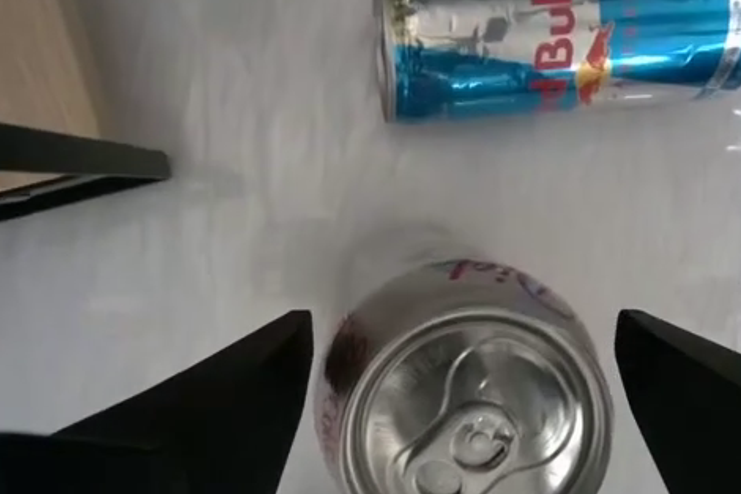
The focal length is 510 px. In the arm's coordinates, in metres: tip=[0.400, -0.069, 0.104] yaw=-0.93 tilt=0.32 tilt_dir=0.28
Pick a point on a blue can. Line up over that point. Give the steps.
Blue can: at (514, 38)
Where the gripper would land: (459, 331)
Gap right in the image ≈ 0.029 m
Gap up in the image ≈ 0.081 m
Image right, in the arm's axes = (cos(yaw), sin(yaw)) = (cos(-0.93), sin(-0.93)) = (0.598, -0.802)
Image up, in the arm's axes = (-sin(yaw), cos(yaw)) = (0.802, 0.598)
Move = gap right × image right + gap up × image up = 0.029 × (0.598, -0.802) + 0.081 × (0.802, 0.598) = (0.082, 0.025) m
New position = tip + move = (0.400, -0.069) + (0.082, 0.025) = (0.482, -0.044) m
Distance to move = √(0.082² + 0.025²) = 0.086 m
Already lined up (within 0.02 m)? 0.086 ≥ 0.02, so no
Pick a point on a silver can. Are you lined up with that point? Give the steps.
Silver can: at (465, 401)
Where the gripper would land: (459, 331)
Gap right in the image ≈ -0.001 m
Gap up in the image ≈ -0.010 m
Image right, in the arm's axes = (cos(yaw), sin(yaw)) = (cos(-0.93), sin(-0.93)) = (0.598, -0.802)
Image up, in the arm's axes = (-sin(yaw), cos(yaw)) = (0.802, 0.598)
Move = gap right × image right + gap up × image up = -0.001 × (0.598, -0.802) + (-0.010) × (0.802, 0.598) = (-0.009, -0.005) m
New position = tip + move = (0.400, -0.069) + (-0.009, -0.005) = (0.391, -0.074) m
Distance to move = √((-0.009)² + (-0.005)²) = 0.010 m
Lined up (within 0.02 m)? 0.010 < 0.02, so yes
